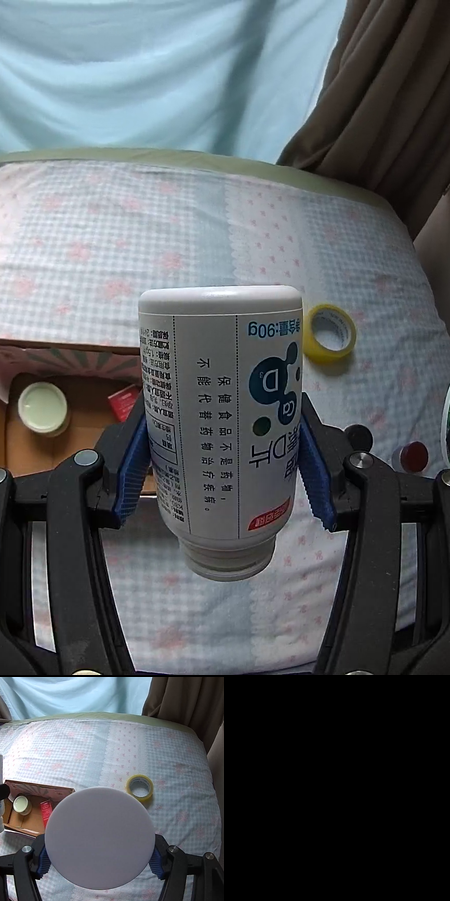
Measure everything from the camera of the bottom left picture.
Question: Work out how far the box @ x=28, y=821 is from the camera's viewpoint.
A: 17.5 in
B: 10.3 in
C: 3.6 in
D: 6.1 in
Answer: A

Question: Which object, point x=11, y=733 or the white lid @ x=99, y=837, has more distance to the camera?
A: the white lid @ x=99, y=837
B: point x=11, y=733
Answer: B

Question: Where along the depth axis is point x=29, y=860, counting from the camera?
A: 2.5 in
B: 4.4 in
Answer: A

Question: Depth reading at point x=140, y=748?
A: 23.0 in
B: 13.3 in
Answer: A

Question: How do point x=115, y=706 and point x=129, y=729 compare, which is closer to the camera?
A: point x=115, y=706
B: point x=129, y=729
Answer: B

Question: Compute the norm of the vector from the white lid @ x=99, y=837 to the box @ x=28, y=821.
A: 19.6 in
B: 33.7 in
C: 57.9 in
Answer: A

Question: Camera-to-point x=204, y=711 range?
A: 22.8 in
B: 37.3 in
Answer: A

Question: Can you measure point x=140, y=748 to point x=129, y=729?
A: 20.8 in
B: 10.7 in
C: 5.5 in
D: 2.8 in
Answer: C

